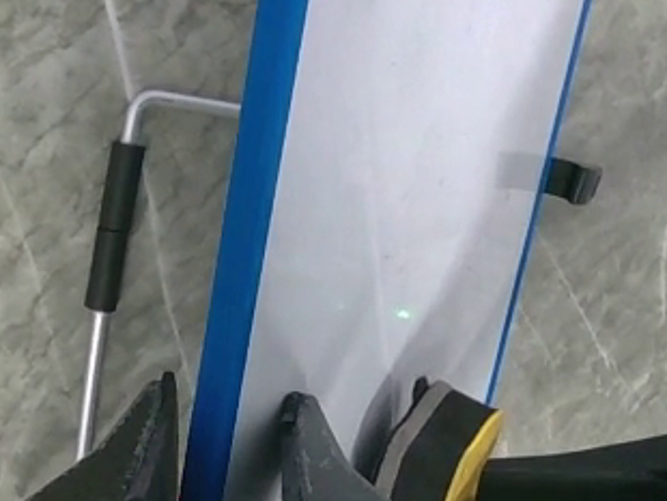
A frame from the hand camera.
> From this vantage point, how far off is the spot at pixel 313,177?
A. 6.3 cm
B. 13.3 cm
B
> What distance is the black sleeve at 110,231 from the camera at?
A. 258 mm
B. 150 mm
A
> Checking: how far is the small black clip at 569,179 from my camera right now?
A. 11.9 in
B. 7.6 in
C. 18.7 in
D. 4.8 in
A
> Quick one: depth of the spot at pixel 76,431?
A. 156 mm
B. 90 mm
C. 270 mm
C
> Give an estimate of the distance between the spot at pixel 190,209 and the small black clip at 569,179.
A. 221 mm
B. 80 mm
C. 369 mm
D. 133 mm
D
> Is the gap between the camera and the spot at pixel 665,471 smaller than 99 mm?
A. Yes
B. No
B
